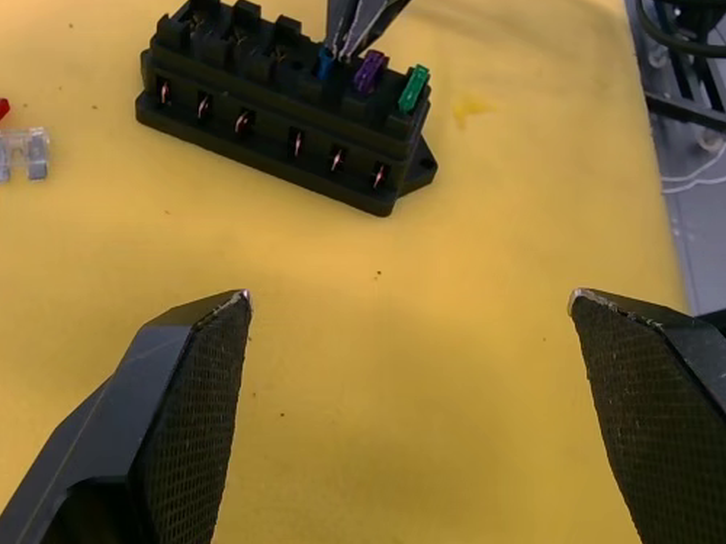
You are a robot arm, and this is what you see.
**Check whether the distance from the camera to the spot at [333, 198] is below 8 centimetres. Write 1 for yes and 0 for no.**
0

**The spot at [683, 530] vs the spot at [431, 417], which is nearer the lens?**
the spot at [683, 530]

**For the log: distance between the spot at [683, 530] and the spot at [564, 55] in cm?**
26.9 centimetres

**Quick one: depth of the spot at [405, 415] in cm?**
15.9 centimetres

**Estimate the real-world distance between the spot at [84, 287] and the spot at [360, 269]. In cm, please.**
8.2 centimetres

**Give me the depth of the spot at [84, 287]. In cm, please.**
15.6 centimetres

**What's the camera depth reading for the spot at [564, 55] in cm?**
29.0 centimetres

